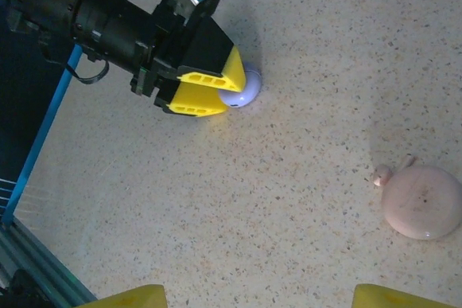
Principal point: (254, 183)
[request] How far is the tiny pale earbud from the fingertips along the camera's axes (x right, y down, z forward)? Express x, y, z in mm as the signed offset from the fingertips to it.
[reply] (89, -38, 130)
